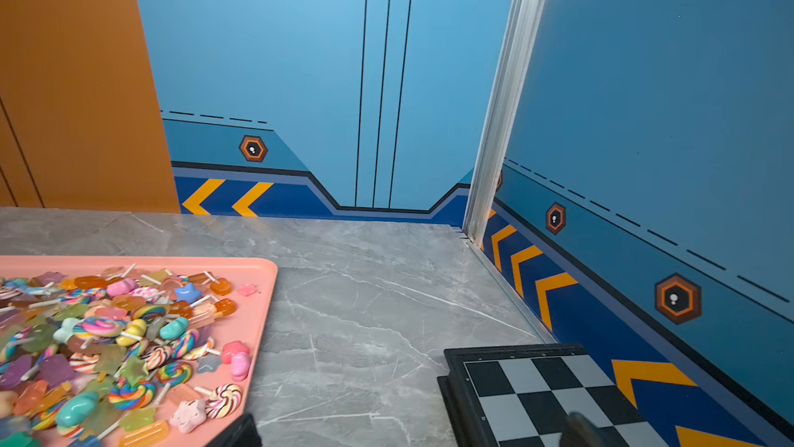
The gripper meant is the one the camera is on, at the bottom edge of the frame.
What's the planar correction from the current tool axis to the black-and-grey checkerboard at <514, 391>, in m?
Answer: Right 0.091 m, then down 0.132 m
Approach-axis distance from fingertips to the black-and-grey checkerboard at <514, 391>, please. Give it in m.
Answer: 0.129 m
